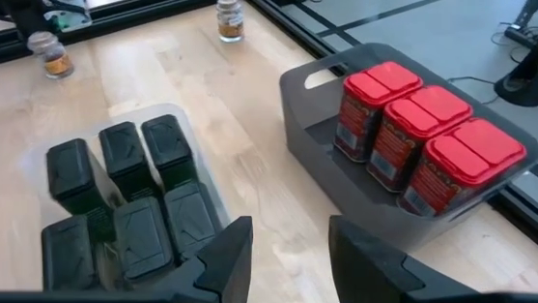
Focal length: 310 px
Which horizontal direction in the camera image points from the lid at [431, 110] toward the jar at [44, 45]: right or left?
left
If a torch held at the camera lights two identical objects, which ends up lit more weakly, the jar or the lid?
the jar
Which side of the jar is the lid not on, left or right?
left
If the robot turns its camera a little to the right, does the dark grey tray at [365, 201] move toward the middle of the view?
yes
